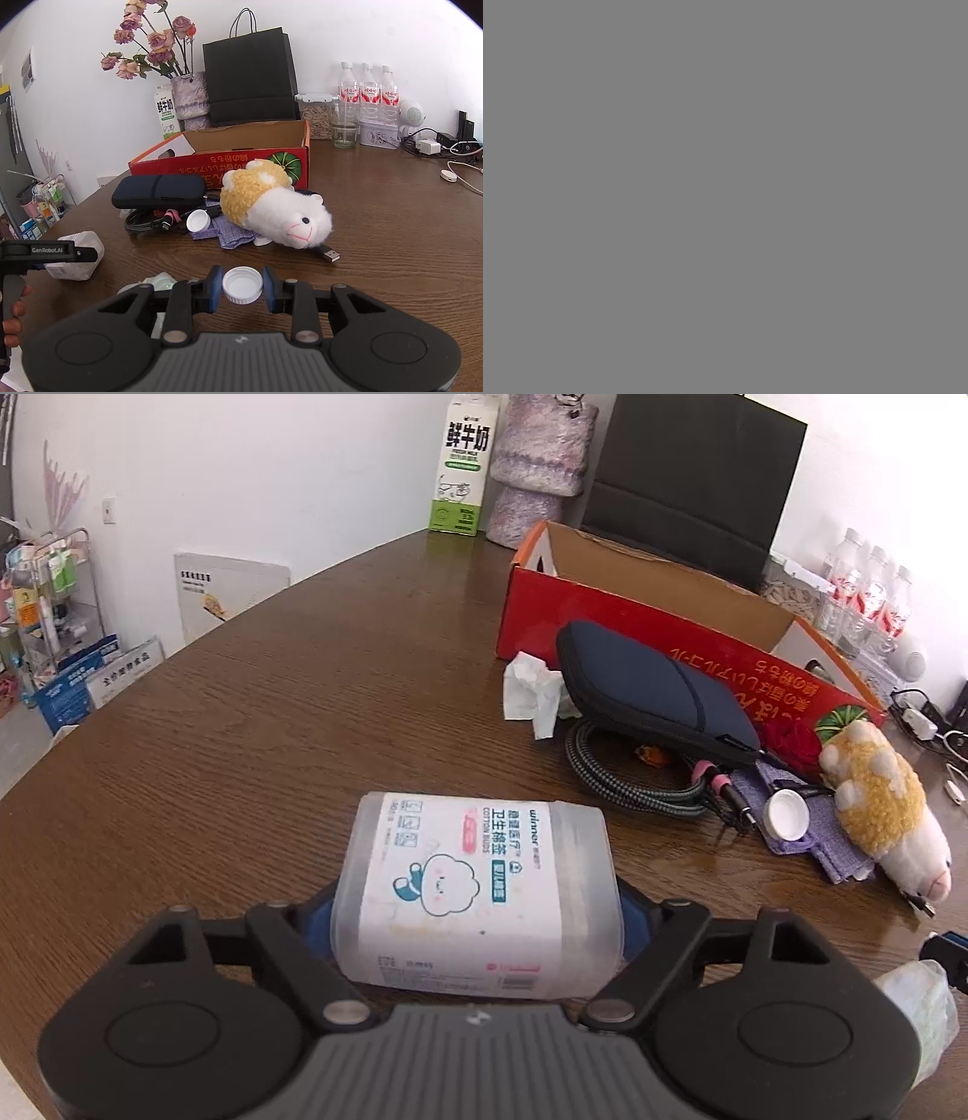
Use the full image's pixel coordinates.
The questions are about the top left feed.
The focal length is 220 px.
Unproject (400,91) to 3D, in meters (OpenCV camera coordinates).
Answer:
(0.475, -0.379, 0.465)

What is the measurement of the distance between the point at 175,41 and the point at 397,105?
0.661 m

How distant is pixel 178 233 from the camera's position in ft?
0.953

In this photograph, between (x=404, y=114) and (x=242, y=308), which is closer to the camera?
(x=242, y=308)

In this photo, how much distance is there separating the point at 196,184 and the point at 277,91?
0.387 metres

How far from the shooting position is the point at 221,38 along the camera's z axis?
1.843ft

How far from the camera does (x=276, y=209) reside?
0.662 ft

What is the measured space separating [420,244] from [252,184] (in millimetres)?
208

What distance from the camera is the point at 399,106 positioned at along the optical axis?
1.528ft

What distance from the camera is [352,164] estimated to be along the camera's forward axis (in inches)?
15.89

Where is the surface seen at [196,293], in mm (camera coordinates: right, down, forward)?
(-20, 34, 95)

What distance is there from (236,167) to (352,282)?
23.2 cm

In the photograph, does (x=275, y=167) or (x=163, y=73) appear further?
(x=163, y=73)

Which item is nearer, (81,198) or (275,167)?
(275,167)

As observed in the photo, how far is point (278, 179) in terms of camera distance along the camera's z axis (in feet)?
0.763

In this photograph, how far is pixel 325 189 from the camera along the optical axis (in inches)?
13.14

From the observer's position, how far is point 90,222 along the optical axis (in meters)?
0.369
